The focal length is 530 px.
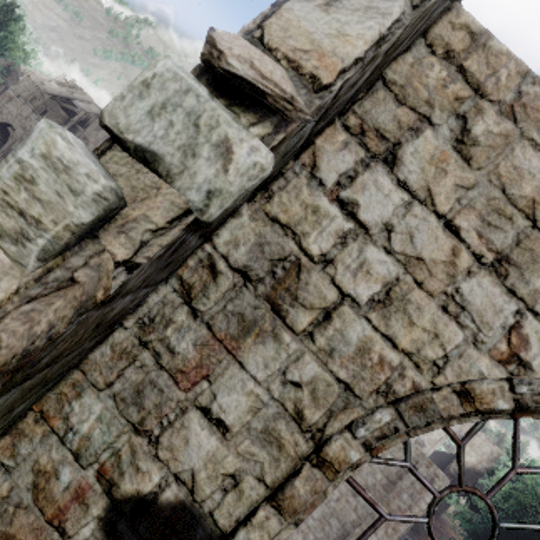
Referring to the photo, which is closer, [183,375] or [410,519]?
[183,375]

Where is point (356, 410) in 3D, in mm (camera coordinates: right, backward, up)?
(540, -3829, -894)

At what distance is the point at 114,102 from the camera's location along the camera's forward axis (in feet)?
5.85

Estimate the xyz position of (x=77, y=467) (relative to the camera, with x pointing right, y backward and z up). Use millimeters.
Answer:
(-1316, -3691, -1315)

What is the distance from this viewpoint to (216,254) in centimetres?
372

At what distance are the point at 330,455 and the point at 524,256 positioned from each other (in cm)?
184

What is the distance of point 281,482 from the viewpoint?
3.79m

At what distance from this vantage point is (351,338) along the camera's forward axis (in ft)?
12.5

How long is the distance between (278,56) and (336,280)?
2020 mm

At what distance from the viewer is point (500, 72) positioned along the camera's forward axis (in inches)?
151

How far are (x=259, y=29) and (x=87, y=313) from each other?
1.27 meters

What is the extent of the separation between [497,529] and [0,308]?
12.6 feet

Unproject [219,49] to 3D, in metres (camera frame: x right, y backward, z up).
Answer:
(-0.18, -1.86, 0.81)

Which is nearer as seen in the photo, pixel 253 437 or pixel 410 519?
pixel 253 437

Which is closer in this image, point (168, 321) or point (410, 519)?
point (168, 321)

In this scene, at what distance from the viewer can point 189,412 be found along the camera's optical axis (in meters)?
3.74

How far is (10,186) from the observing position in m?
1.48

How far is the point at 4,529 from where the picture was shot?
366 cm

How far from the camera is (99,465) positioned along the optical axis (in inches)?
146

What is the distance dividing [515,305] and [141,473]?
107 inches

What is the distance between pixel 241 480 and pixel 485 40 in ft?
11.3
